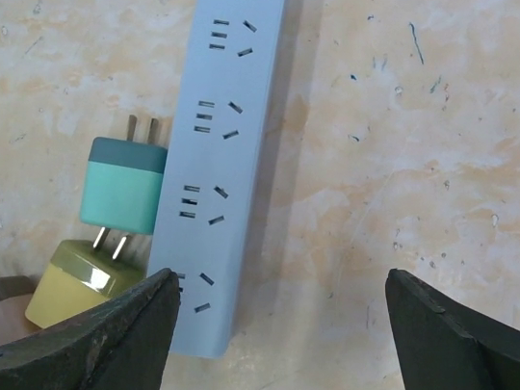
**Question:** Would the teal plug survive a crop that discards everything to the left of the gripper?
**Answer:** no

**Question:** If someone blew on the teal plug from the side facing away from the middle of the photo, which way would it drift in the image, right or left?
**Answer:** right

